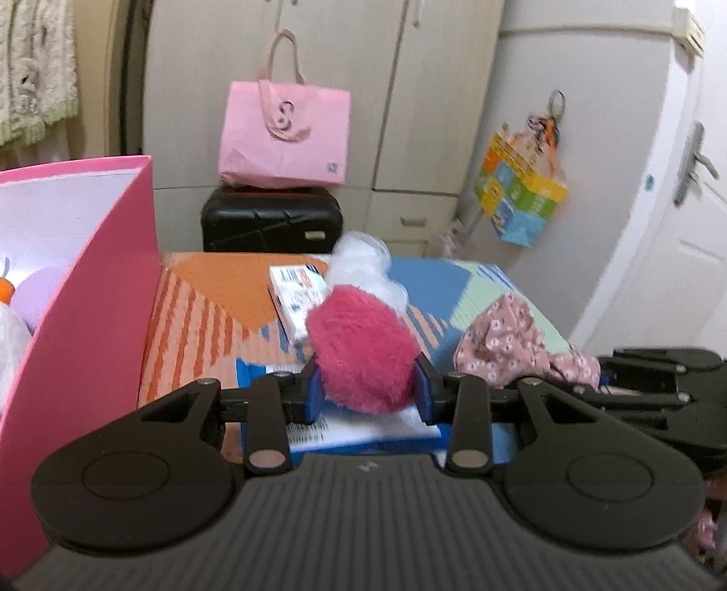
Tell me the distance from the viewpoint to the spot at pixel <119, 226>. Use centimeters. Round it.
15 centimeters

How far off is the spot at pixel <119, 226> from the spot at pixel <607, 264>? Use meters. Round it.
0.82 meters

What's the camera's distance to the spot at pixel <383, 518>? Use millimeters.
46 millimeters

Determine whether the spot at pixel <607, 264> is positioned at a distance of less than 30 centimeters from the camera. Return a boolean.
false

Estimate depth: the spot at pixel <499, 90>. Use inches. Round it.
37 inches

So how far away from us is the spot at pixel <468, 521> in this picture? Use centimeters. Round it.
4 centimeters

